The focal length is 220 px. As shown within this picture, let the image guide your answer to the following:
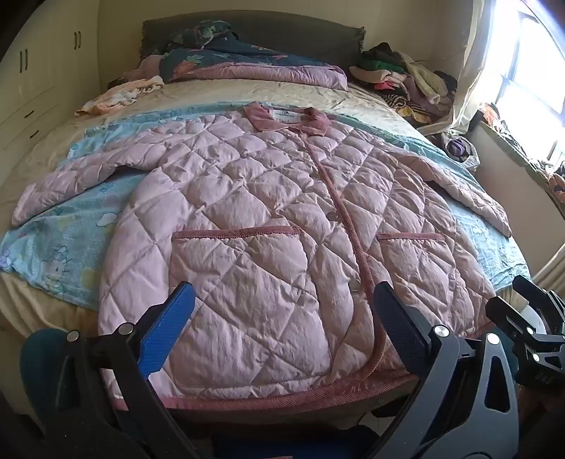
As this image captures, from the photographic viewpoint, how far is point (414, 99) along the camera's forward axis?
1.38m

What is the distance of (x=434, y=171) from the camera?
409mm

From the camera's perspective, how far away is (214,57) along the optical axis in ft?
3.28

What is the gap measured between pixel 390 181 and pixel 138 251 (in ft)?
1.42

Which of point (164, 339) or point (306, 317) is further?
point (306, 317)

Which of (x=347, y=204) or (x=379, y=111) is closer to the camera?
(x=347, y=204)

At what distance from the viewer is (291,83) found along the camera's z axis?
109.7 centimetres

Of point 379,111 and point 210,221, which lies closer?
point 210,221

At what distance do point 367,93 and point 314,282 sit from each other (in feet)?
4.94

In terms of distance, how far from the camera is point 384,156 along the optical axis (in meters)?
0.45

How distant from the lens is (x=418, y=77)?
1263mm

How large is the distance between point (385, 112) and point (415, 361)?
3.909 ft

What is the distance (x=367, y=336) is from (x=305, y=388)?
7.7 centimetres

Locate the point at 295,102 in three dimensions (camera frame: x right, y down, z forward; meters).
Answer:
(0.052, -0.493, 0.781)

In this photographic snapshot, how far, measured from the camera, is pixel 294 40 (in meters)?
1.46

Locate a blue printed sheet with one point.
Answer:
(53, 247)

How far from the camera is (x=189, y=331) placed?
0.536 ft

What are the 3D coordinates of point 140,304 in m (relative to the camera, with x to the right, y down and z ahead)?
(-0.133, 0.075, 0.161)
